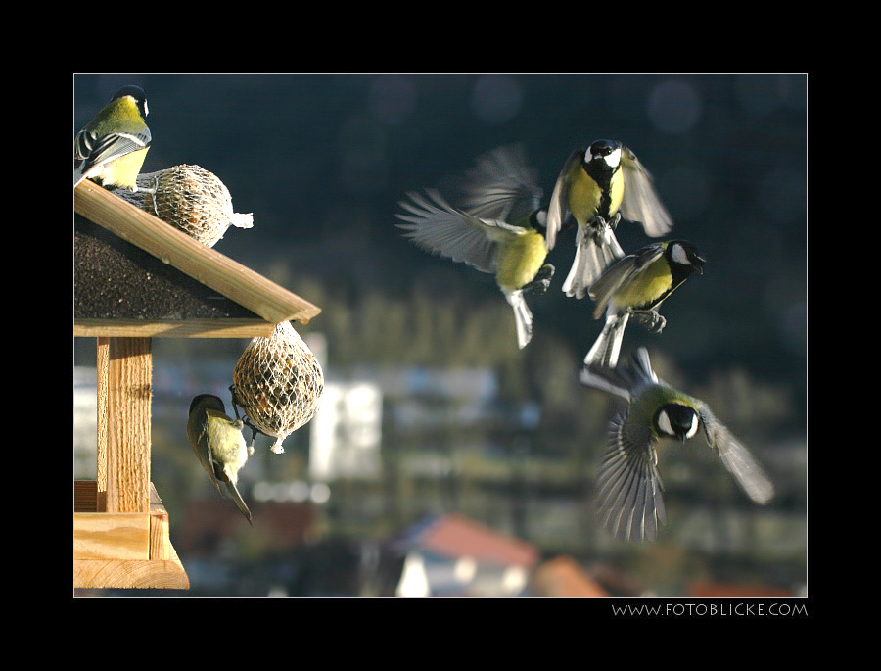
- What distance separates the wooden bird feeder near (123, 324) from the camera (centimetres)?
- 113.8 cm.
